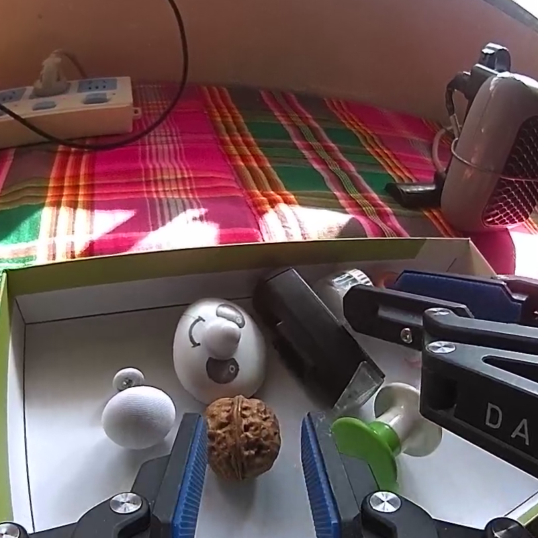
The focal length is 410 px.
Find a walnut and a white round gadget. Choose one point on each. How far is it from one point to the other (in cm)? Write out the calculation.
Walnut: pixel (243, 427), depth ≈ 13.0 cm
White round gadget: pixel (139, 415), depth ≈ 12.8 cm
Gap in the image plane ≈ 3.4 cm
Depth gap = 13.0 − 12.8 = 0.2 cm
Straight-line distance = √(gap in the image plane² + depth gap²) = √(3.4² + 0.2²) = 3.4 cm
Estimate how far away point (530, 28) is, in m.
0.35
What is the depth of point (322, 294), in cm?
18.1
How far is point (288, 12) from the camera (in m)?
0.33
